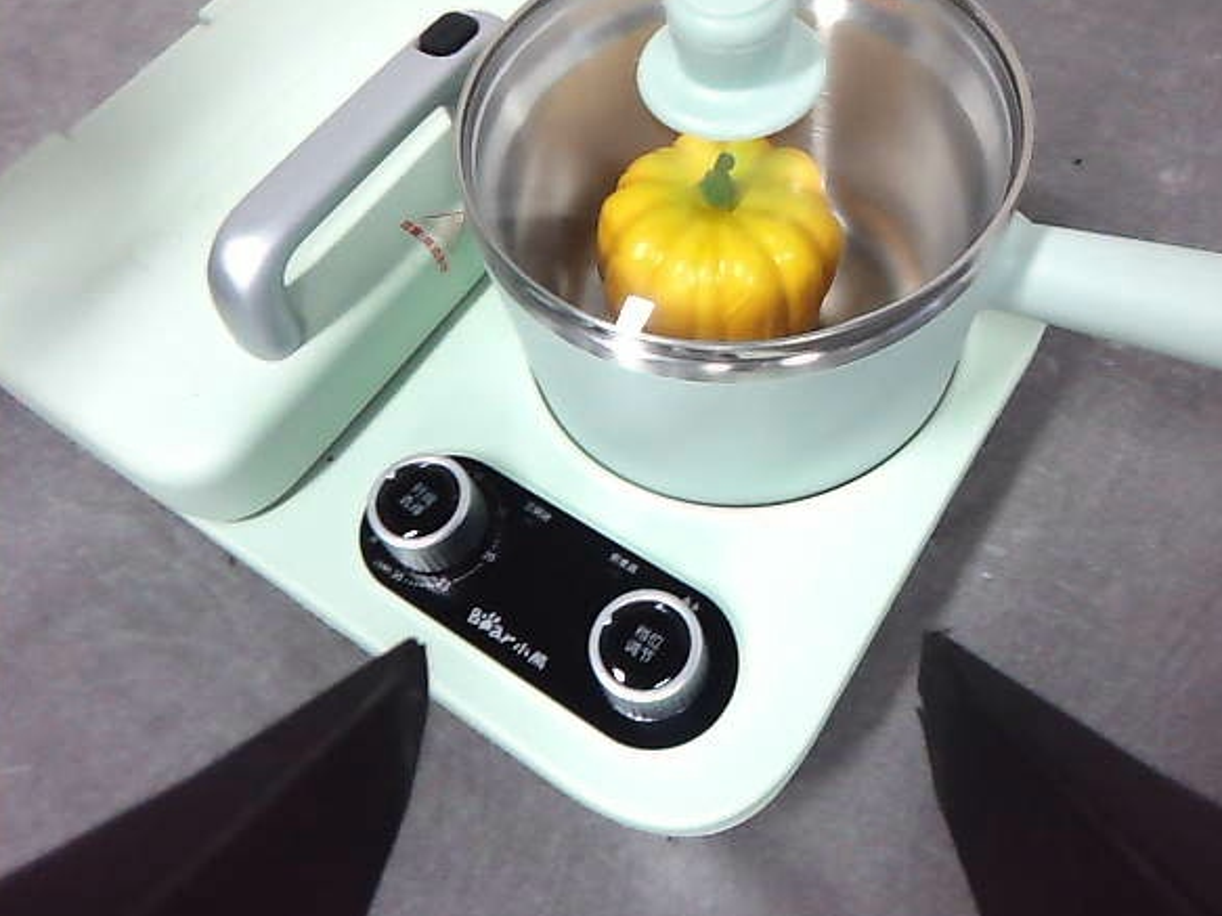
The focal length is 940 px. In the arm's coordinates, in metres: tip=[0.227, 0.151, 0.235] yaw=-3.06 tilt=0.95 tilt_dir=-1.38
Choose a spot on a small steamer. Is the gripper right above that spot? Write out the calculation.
Small steamer: at (780, 424)
Where the gripper would land: (761, 896)
Error right in the picture ≈ 0.015 m
Error up in the picture ≈ 0.100 m
Picture right, in the arm's axes = (cos(yaw), sin(yaw)) = (cos(-3.06), sin(-3.06)) = (-0.997, -0.082)
Picture up, in the arm's axes = (-sin(yaw), cos(yaw)) = (0.082, -0.997)
Move = error right × picture right + error up × picture up = 0.015 × (-0.997, -0.082) + 0.100 × (0.082, -0.997) = (-0.007, -0.101) m
New position = tip + move = (0.227, 0.151) + (-0.007, -0.101) = (0.220, 0.050) m
Length of the move = √((-0.007)² + (-0.101)²) = 0.101 m
Lined up (within 0.02 m)? 0.101 ≥ 0.02, so no
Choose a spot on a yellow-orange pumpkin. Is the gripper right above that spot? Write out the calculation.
Yellow-orange pumpkin: at (719, 246)
Where the gripper would land: (761, 896)
Error right in the picture ≈ 0.001 m
Error up in the picture ≈ 0.168 m
Picture right, in the arm's axes = (cos(yaw), sin(yaw)) = (cos(-3.06), sin(-3.06)) = (-0.997, -0.082)
Picture up, in the arm's axes = (-sin(yaw), cos(yaw)) = (0.082, -0.997)
Move = error right × picture right + error up × picture up = 0.001 × (-0.997, -0.082) + 0.168 × (0.082, -0.997) = (0.013, -0.168) m
New position = tip + move = (0.227, 0.151) + (0.013, -0.168) = (0.240, -0.017) m
Length of the move = √(0.013² + (-0.168)²) = 0.169 m
Lined up (within 0.02 m)? 0.169 ≥ 0.02, so no
